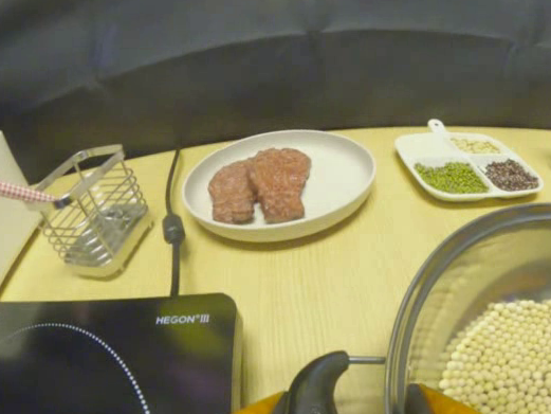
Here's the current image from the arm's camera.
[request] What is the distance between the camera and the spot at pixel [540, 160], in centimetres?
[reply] 37.9 cm.
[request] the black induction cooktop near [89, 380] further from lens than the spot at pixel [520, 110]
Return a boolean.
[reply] False
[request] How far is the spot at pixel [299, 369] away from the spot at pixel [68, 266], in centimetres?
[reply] 27.9 cm.
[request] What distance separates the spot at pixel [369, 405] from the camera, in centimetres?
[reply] 17.1 cm.
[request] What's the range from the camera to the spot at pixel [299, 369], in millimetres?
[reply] 204 mm.
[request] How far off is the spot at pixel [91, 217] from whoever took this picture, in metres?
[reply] 0.281 m.
